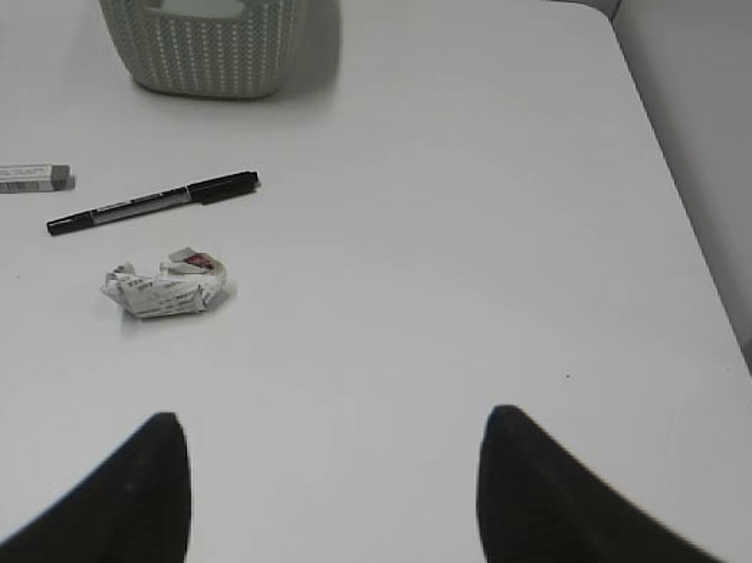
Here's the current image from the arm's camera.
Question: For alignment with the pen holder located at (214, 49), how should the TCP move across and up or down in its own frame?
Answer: left 78 mm, then up 40 mm

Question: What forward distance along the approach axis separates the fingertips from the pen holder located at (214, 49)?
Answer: 429 mm

